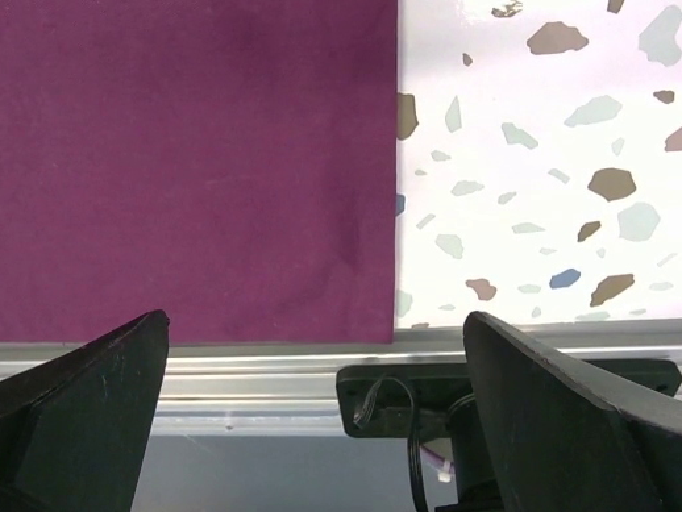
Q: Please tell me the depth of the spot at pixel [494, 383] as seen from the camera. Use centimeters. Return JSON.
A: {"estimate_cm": 12.4}
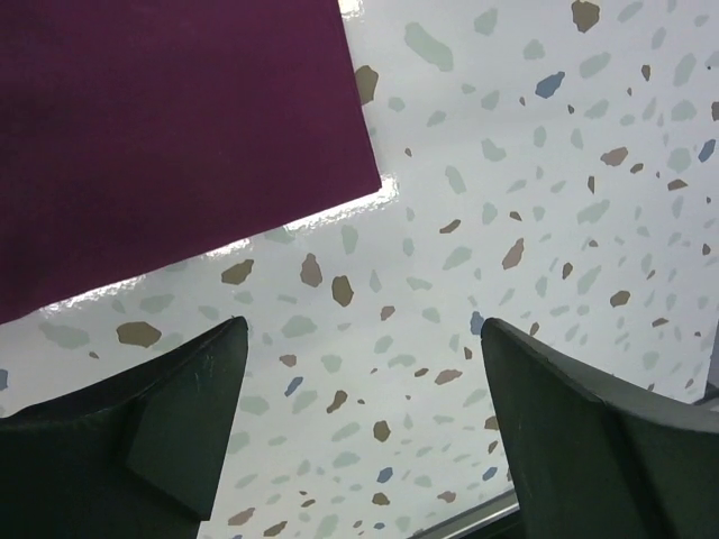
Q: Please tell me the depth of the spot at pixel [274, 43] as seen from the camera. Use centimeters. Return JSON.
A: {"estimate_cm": 19.9}
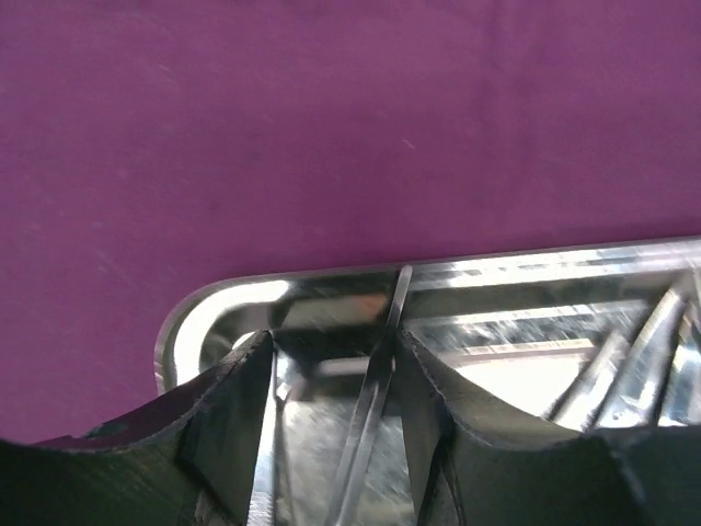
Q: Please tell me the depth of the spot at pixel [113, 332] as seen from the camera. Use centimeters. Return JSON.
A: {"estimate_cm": 16.3}
